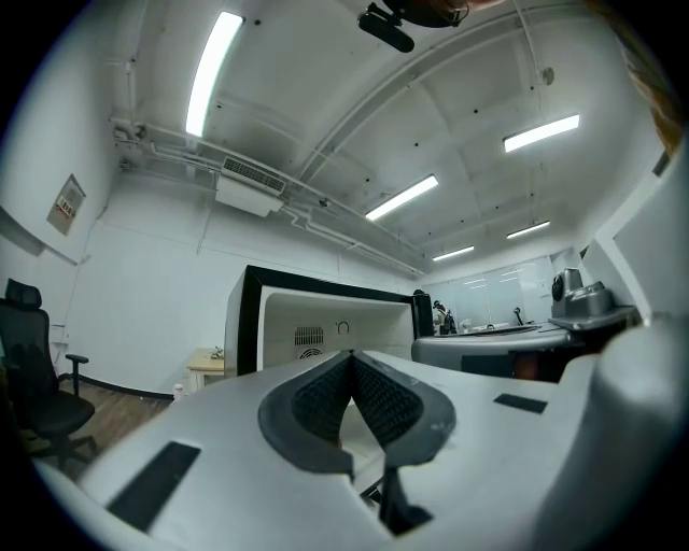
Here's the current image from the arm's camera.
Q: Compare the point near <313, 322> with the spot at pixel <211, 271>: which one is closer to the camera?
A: the point near <313, 322>
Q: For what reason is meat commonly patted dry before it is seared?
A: Removing surface moisture allows the meat to brown rather than steam.
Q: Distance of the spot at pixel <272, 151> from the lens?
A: 5.8 ft
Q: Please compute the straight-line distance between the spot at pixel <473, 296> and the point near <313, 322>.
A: 17.3 ft
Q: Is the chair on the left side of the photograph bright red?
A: No, the chair on the left is black.
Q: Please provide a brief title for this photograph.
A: Wide-Angle Gripper View of a Workspace
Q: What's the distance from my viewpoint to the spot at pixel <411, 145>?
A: 6.3 ft
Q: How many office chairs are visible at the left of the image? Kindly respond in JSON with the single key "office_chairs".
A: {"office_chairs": 1}
